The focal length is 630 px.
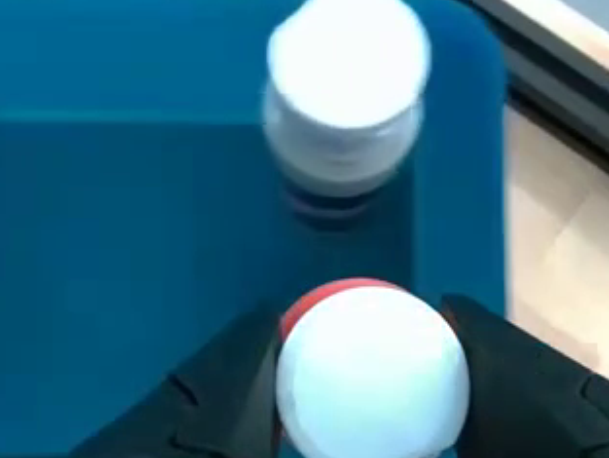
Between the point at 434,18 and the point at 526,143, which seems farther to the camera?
the point at 526,143

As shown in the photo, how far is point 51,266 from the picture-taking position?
8.09 inches

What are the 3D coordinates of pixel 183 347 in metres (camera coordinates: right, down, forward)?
(-0.038, 0.037, 0.201)

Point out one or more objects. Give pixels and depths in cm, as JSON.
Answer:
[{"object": "red bottle", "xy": [366, 386], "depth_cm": 8.5}]

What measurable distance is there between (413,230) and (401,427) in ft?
0.408

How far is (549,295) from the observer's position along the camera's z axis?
0.201m

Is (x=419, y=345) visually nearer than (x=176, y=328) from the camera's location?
Yes

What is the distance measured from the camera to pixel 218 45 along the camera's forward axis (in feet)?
0.543

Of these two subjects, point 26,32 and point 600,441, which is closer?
point 600,441

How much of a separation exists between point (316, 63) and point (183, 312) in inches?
4.58

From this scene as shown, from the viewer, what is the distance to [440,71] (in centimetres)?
14.7

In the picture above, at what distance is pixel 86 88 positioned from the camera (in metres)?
0.194

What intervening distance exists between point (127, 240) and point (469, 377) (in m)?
0.144

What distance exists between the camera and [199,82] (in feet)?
0.619

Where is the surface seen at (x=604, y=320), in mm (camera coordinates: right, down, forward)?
(95, 29, 200)

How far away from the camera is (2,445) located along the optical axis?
0.196m

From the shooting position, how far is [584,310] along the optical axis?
200mm
